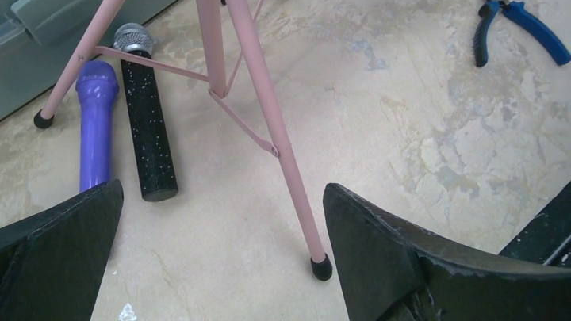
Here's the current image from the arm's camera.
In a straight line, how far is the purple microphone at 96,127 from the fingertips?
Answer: 28 cm
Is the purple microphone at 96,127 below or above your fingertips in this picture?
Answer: Above
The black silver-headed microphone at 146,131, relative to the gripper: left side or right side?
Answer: Left
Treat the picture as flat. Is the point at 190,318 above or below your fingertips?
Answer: Below
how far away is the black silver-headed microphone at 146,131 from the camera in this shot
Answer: 38 cm
